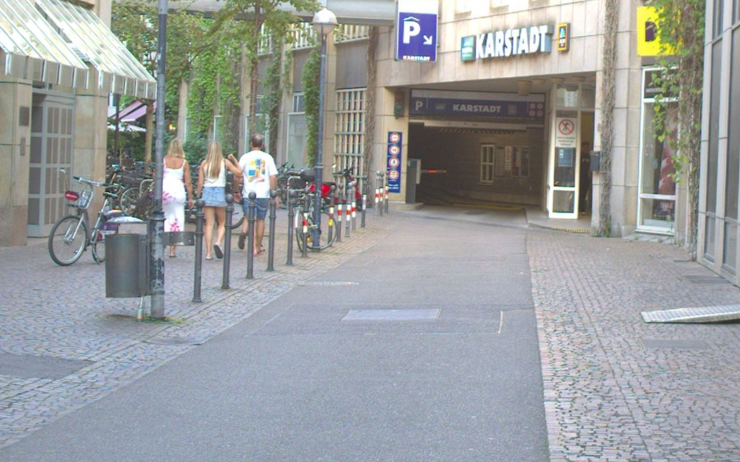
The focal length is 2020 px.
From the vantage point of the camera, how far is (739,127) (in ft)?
84.4

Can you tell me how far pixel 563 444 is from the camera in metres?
10.6

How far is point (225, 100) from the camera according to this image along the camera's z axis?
73297 mm

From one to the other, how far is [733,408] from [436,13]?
3717cm

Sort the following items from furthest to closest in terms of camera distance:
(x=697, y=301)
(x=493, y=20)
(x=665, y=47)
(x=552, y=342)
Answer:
(x=493, y=20), (x=665, y=47), (x=697, y=301), (x=552, y=342)

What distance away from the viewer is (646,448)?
10.5 metres

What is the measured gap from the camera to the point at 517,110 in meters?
53.4

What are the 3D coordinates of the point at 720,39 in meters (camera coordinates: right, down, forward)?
(5.12, -2.79, 29.41)

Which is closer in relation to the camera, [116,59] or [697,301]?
[697,301]

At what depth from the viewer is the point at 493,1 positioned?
46.9 m

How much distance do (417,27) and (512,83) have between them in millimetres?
2879

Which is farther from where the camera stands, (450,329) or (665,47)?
(665,47)

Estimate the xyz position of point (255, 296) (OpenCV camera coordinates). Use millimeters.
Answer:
(-1240, 701, 21805)

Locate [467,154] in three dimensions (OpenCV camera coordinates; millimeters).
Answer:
(3063, -2402, 63296)

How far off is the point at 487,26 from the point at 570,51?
518 centimetres

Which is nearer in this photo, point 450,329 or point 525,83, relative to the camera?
point 450,329

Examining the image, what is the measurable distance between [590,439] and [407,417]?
4.29 feet

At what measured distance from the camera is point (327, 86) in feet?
193

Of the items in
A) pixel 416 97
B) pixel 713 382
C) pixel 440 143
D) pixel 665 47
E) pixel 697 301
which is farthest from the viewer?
pixel 440 143

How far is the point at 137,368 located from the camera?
14.6m

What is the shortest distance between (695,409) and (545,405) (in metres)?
0.89

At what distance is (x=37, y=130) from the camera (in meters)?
29.3

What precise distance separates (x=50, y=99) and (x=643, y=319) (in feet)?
45.0
